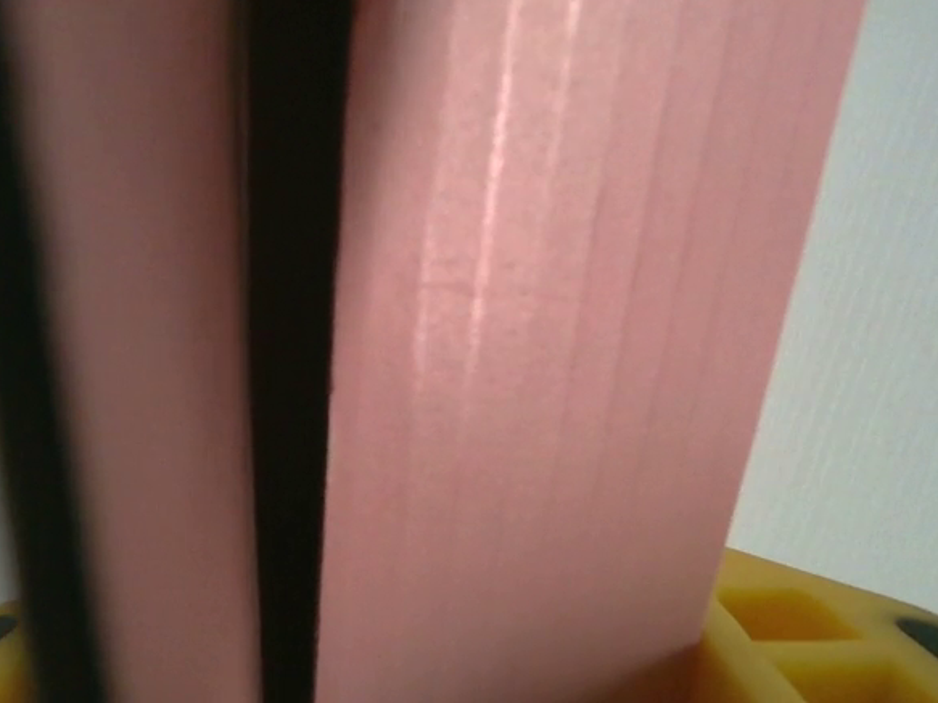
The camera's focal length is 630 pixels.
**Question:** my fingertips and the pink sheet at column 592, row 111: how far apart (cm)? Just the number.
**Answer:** 6.8

